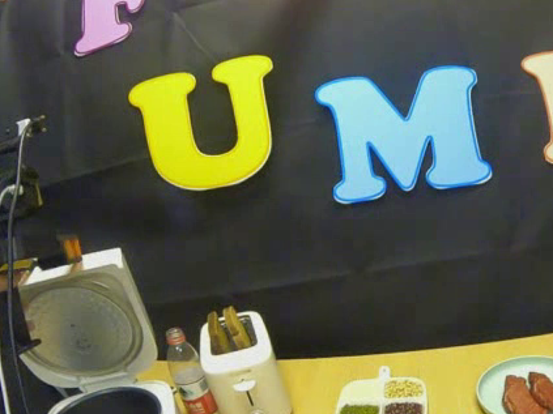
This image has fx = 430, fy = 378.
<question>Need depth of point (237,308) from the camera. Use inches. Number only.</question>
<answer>37.4</answer>
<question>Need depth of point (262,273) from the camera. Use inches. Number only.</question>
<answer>36.7</answer>
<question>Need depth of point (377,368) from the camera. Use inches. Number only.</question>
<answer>30.5</answer>
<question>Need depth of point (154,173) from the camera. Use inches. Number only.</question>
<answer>36.1</answer>
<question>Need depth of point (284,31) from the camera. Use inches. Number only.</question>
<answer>33.7</answer>
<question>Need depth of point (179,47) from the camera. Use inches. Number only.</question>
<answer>34.6</answer>
